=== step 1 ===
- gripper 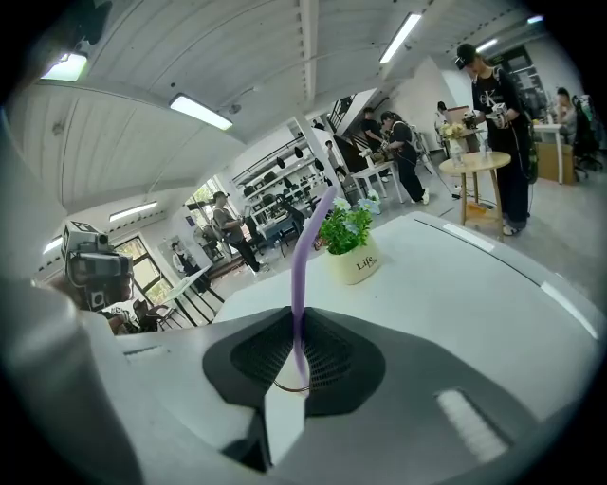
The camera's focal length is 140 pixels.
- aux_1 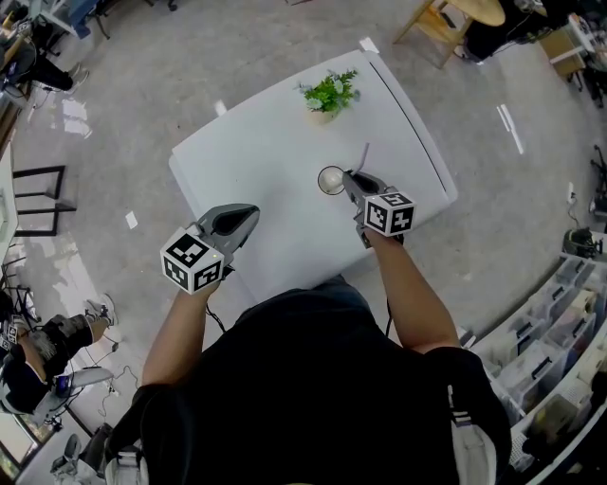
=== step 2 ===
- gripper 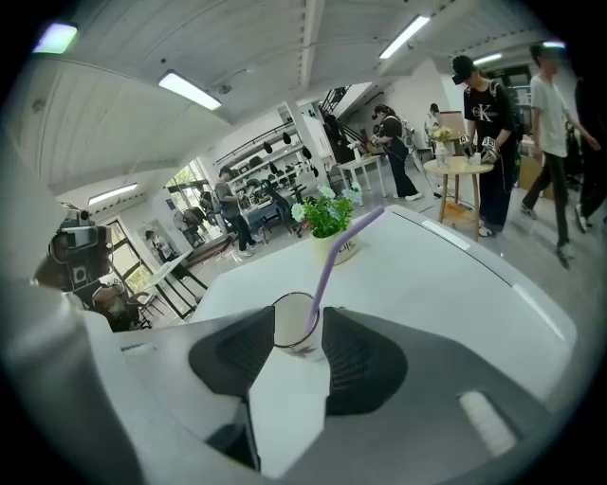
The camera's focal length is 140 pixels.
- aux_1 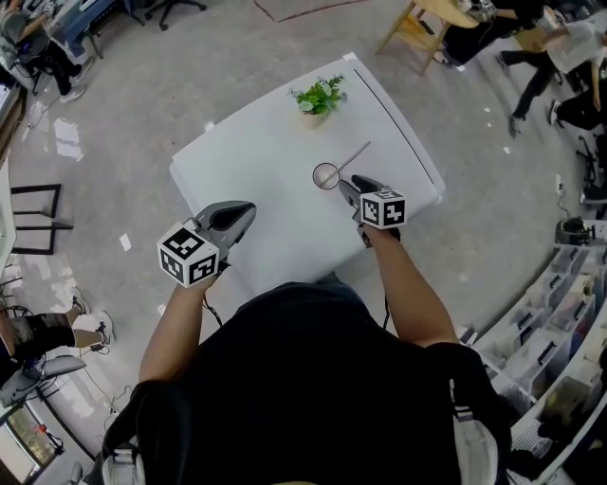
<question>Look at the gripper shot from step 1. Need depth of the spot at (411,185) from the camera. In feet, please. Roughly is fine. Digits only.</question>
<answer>6</answer>
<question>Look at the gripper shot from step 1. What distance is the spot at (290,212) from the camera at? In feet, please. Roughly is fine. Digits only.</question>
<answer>8</answer>
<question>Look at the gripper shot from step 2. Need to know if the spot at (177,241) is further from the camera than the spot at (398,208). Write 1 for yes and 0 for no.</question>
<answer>1</answer>
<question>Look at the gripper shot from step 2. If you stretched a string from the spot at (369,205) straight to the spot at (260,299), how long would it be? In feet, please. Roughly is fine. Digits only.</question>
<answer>8</answer>
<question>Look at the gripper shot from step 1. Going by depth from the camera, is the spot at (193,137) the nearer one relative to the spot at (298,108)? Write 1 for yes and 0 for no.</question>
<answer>1</answer>
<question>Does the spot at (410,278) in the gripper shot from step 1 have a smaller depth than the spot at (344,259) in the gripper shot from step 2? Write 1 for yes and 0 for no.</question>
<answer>1</answer>
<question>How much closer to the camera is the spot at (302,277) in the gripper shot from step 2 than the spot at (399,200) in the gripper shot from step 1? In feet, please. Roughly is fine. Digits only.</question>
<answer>6</answer>
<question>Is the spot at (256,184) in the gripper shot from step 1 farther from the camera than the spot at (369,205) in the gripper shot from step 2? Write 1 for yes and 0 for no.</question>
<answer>1</answer>
